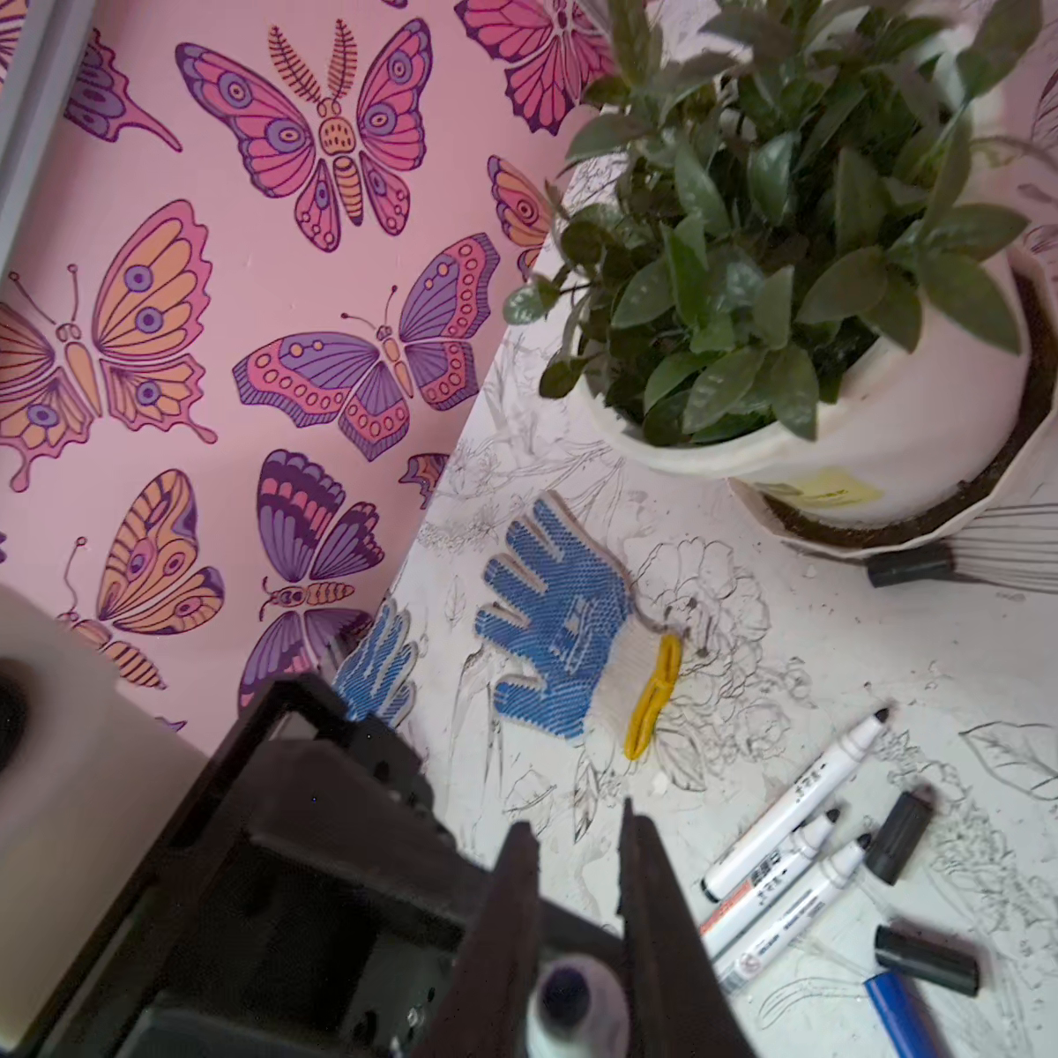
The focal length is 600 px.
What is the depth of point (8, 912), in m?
0.088
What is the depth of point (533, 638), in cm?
44.6
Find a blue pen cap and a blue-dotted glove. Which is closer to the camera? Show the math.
Blue pen cap: at (889, 997), depth ≈ 23.4 cm
Blue-dotted glove: at (560, 619), depth ≈ 43.6 cm
Compare the depths: 23.4 < 43.6
Closer: blue pen cap
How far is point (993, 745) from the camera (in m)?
0.240
